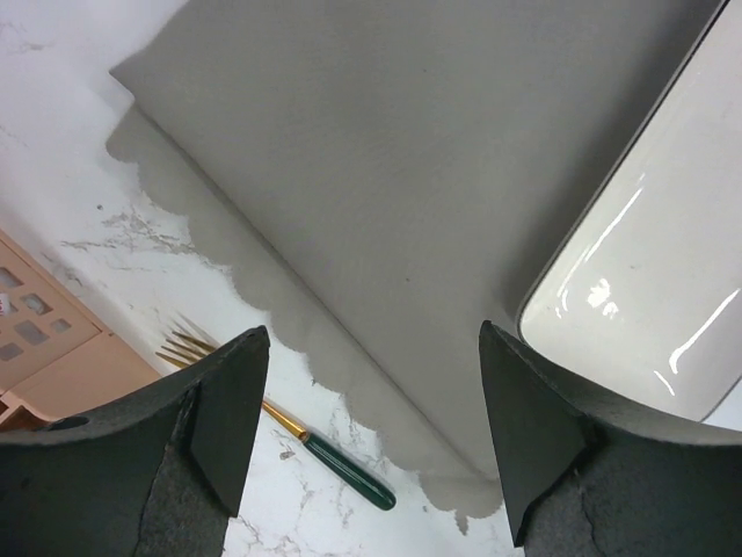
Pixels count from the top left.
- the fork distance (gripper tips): 0.191 meters
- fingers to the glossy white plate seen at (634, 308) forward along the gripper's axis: 0.096 meters
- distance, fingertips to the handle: 0.192 meters
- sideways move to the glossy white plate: right by 0.172 meters
